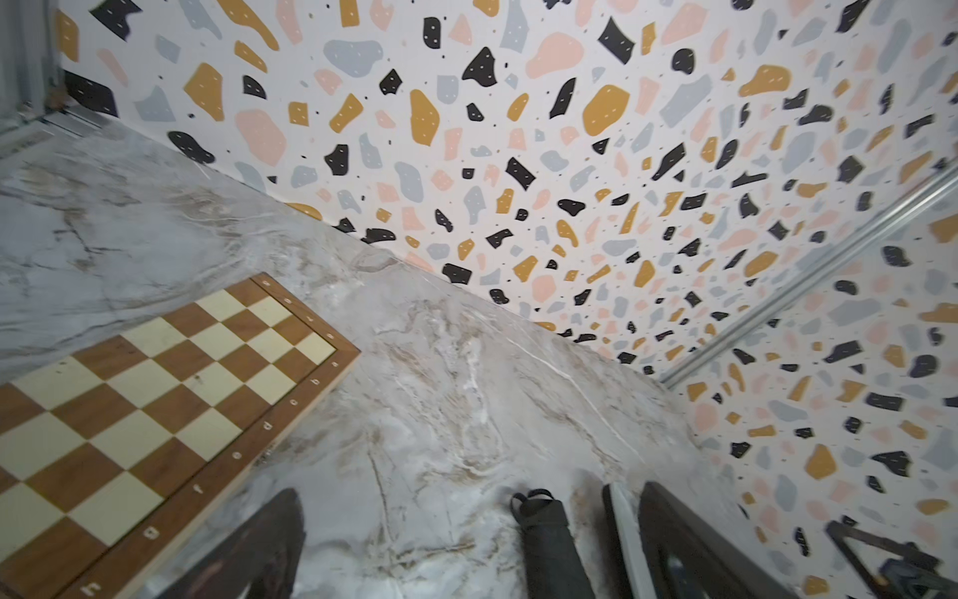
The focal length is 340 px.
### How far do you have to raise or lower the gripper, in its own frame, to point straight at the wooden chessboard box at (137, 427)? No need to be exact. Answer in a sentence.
It's 6 centimetres down.

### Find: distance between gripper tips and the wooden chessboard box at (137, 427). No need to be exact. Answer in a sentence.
That's about 23 centimetres.

